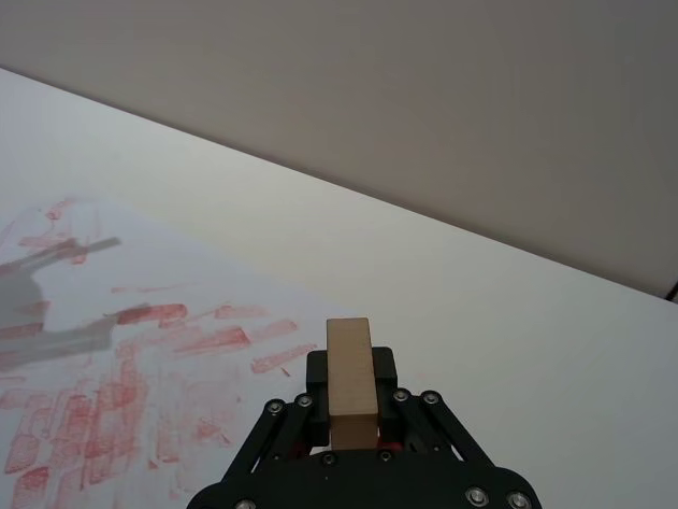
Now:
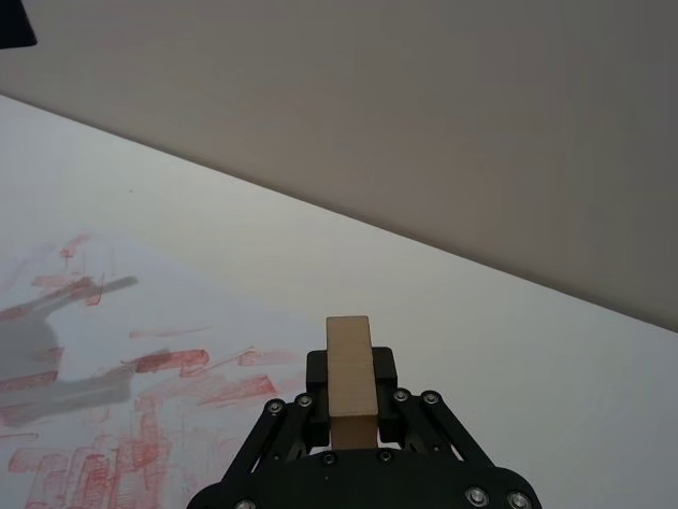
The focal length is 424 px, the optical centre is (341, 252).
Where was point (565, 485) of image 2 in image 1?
[515, 425]
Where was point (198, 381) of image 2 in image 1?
[175, 332]
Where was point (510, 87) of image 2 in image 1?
[483, 49]
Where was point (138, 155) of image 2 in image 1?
[124, 122]
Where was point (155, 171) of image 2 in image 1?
[141, 138]
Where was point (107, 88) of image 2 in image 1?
[93, 55]
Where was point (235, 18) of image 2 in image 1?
out of view
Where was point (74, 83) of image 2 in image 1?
[59, 49]
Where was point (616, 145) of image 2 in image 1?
[585, 107]
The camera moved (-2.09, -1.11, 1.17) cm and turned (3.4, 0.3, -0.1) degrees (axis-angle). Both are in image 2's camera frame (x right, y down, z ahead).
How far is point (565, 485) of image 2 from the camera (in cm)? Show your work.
Match in image 1: (515, 425)
Lens distortion: small
Corrected for the turn = (515, 425) rotated by (-3.4, -0.3, 0.1) degrees = (517, 455)
Shift in x = 517 - 565 = -48 px
Pixels from centre = 517 - 341 = 176 px
Depth = (focal length * move right - pixels from centre * move ahead) / shift = (424 * (-2.09) - 176 * 1.17) / (-48) = (-886.16 - 205.92) / (-48) = -1092.08 / (-48) = 22.8 cm
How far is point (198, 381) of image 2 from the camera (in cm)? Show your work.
Match in image 1: (175, 332)
Lens distortion: small
Corrected for the turn = (175, 332) rotated by (-3.4, -0.3, 0.1) degrees = (170, 358)
Shift in x = 170 - 198 = -28 px
Pixels from centre = 170 - 341 = -171 px
Depth = (focal length * move right - pixels from centre * move ahead) / shift = (424 * (-2.09) - (-171) * 1.17) / (-28) = (-886.16 - (-200.07)) / (-28) = -686.09 / (-28) = 24.5 cm
